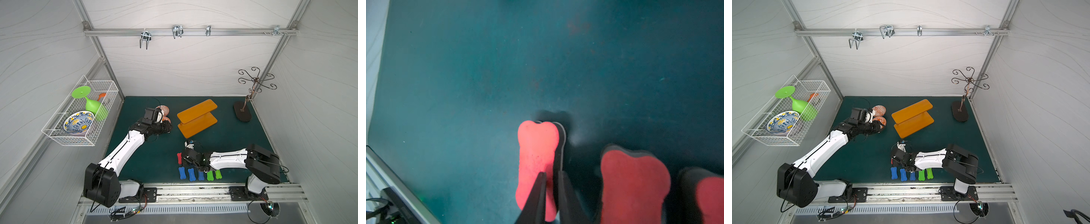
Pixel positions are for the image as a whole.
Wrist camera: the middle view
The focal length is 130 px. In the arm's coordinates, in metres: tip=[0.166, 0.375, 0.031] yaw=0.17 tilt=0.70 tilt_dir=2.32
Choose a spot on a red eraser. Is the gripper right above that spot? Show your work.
Red eraser: at (536, 155)
Spot straight below the gripper: (553, 182)
Error right in the image ≈ -0.012 m
Error up in the image ≈ 0.019 m
Image right, in the arm's axes = (cos(yaw), sin(yaw)) = (cos(0.17), sin(0.17)) = (0.986, 0.169)
Image up, in the arm's axes = (-sin(yaw), cos(yaw)) = (-0.169, 0.986)
Move = error right × image right + error up × image up = -0.012 × (0.986, 0.169) + 0.019 × (-0.169, 0.986) = (-0.015, 0.017) m
Goal = tip + move = (0.166, 0.375) + (-0.015, 0.017) = (0.151, 0.392) m
Distance to move = √((-0.015)² + 0.017²) = 0.023 m
Lined up (within 0.02 m)? 0.023 ≥ 0.02, so no
